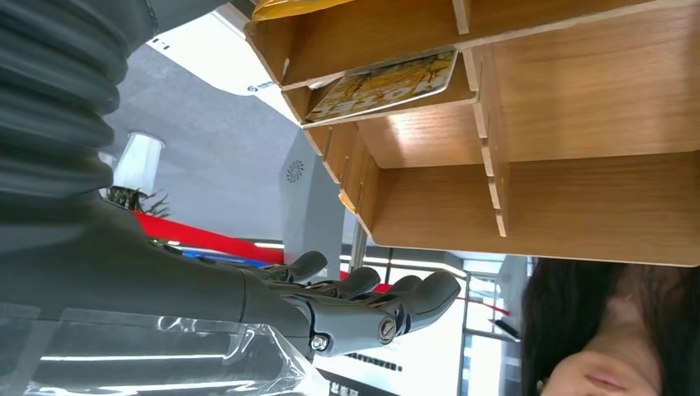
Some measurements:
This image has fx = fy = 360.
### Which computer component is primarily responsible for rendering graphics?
The graphics processing unit (GPU)

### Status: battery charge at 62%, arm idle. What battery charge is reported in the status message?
The reported battery charge is 62%.

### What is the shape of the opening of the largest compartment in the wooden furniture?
Roughly rectangular

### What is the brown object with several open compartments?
It is a wooden shelf unit.

### Check: the spot located at (578,124) nearer than 0.5 m to camera? True or false?
true

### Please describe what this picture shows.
The picture shows an upside-down view of a room in which a dark robotic hand is near a wooden shelf unit, with part of a person with long dark hair visible at the edge.

